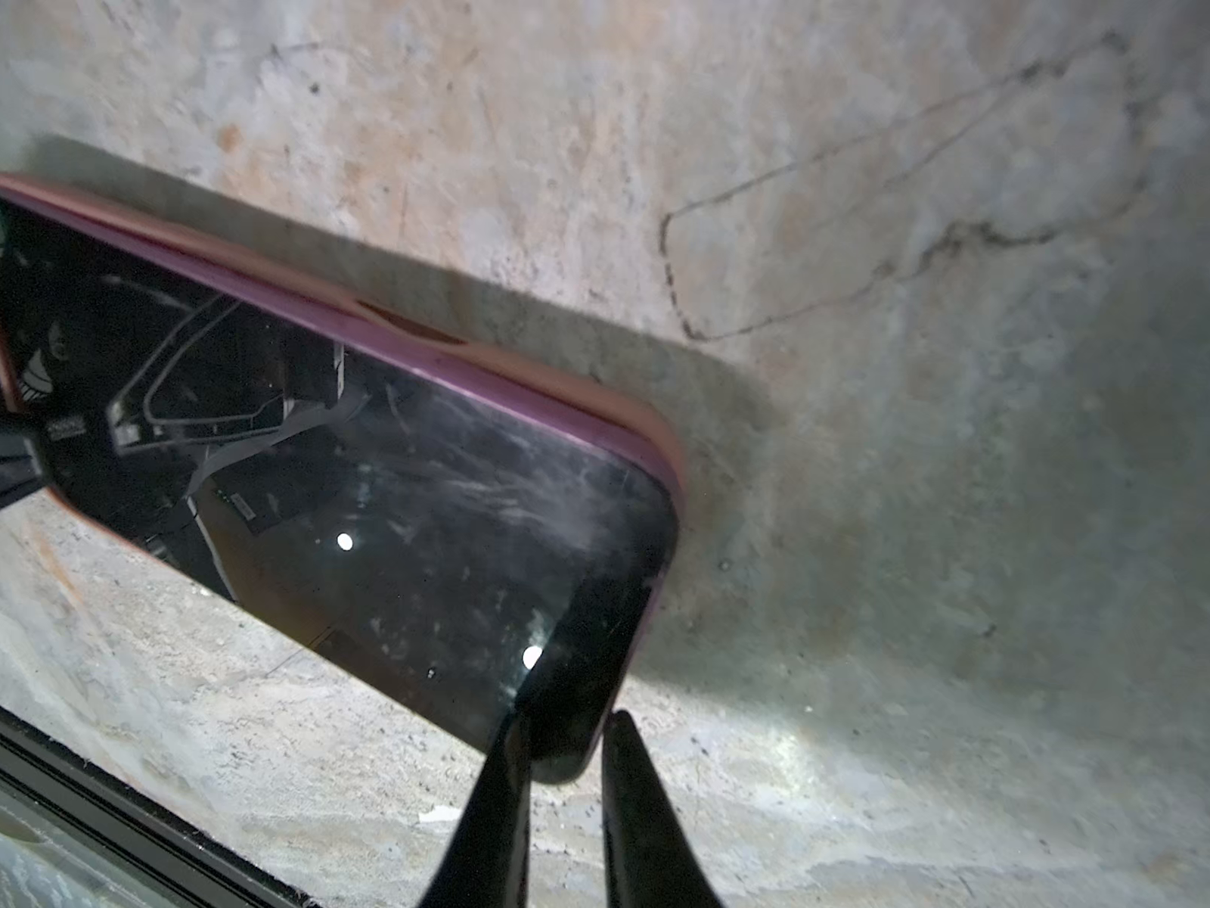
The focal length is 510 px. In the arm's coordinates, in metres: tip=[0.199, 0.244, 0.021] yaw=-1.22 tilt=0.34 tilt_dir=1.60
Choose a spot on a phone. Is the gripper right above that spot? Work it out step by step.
Phone: pixel (419, 496)
Where the gripper would land: (582, 670)
Offset right in the image: about -0.022 m
Offset up in the image: about 0.044 m
Image right, in the arm's axes = (cos(yaw), sin(yaw)) = (cos(-1.22), sin(-1.22)) = (0.344, -0.939)
Image up, in the arm's axes = (-sin(yaw), cos(yaw)) = (0.939, 0.344)
Move = offset right * image right + offset up * image up = -0.022 * (0.344, -0.939) + 0.044 * (0.939, 0.344) = (0.034, 0.036) m
Target = tip + move = (0.199, 0.244) + (0.034, 0.036) = (0.233, 0.280) m
Distance to move = sqrt(0.034^2 + 0.036^2) = 0.050 m
Lined up (within 0.02 m)? 0.050 >= 0.02, so no
